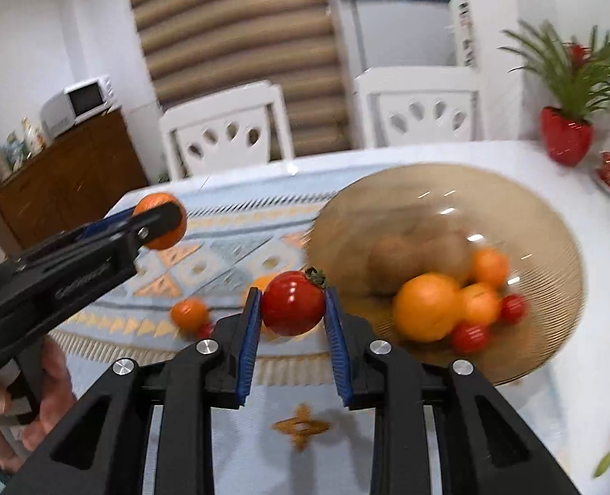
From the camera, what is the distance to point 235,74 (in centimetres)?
149.0

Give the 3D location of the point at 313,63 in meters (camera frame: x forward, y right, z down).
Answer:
(1.452, 0.065, -1.130)

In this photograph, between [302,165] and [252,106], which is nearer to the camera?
[302,165]

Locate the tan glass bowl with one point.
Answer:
(551,227)

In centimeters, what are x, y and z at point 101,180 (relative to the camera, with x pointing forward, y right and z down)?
(131.5, -122.5, -38.3)

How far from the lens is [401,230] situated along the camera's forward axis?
32.6cm

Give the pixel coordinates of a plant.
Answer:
(566, 141)

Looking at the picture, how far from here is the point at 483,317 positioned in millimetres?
197

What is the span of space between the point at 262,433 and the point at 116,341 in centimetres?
21.4

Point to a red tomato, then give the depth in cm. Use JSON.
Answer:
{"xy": [292, 303], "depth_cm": 10.9}

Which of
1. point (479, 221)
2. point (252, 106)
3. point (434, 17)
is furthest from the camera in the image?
point (434, 17)

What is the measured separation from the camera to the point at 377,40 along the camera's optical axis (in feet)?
2.753

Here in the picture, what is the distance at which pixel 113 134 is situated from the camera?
1388 mm

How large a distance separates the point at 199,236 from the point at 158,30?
1.819 meters

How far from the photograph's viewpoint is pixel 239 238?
382 millimetres

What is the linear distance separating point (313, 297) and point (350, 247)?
0.645ft

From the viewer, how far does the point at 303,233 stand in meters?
0.364

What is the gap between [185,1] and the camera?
3.667 ft

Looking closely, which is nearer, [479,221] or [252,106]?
[479,221]

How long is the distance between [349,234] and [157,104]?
1956mm
